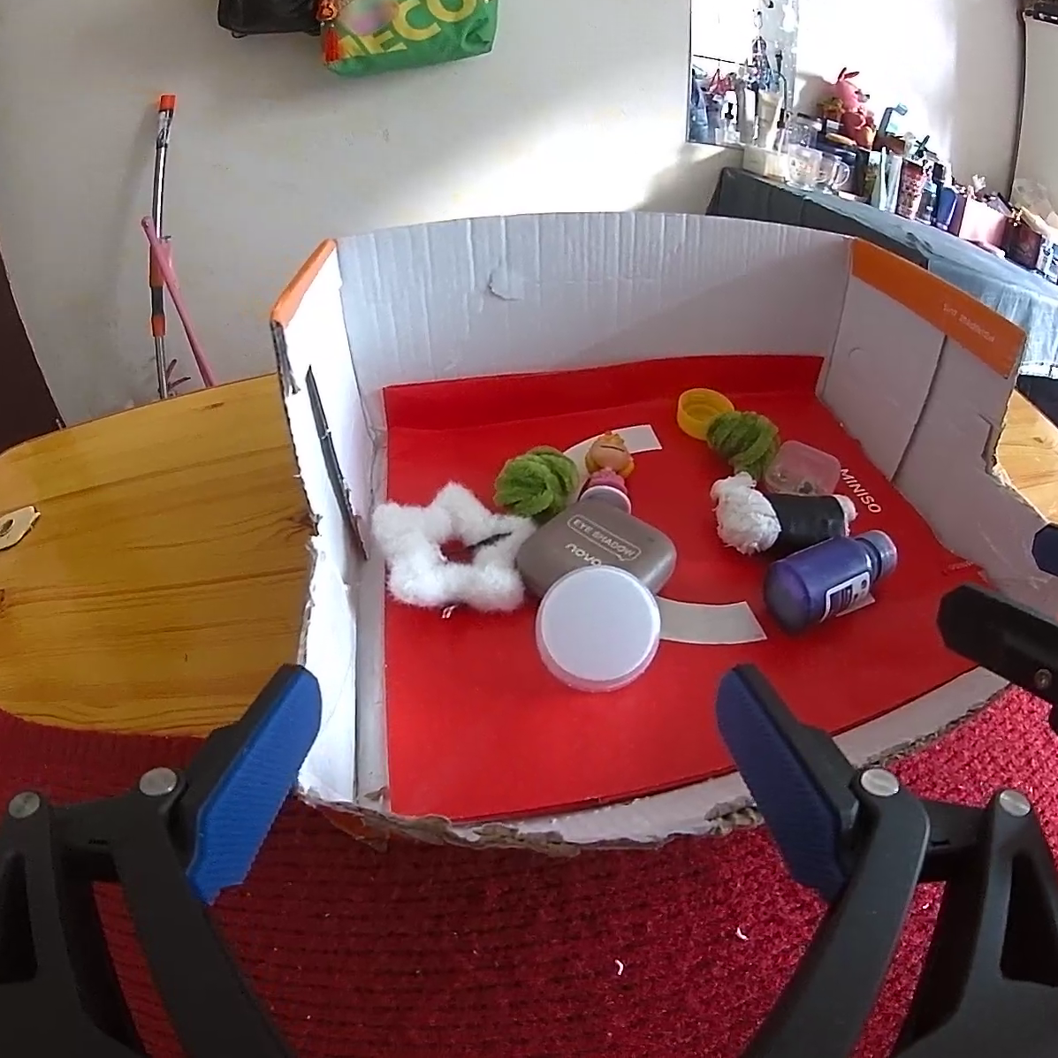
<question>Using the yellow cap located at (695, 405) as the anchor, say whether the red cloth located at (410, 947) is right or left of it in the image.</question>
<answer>Left</answer>
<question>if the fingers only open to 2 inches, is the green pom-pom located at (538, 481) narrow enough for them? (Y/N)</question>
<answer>Y</answer>
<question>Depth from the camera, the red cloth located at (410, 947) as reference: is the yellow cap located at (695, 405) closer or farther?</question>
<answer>Farther</answer>
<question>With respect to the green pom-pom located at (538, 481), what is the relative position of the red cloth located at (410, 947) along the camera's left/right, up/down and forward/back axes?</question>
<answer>Left: 1.5 inches, then down: 5.2 inches, then back: 3.9 inches</answer>
